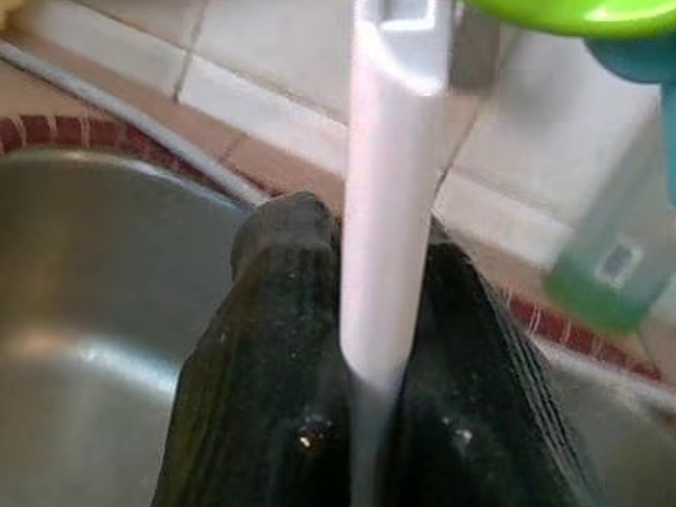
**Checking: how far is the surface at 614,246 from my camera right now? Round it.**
It's 39cm away.

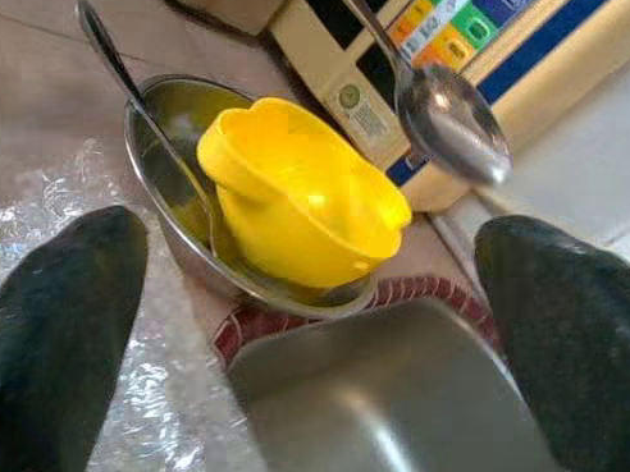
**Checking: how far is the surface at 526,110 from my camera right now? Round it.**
It's 36cm away.

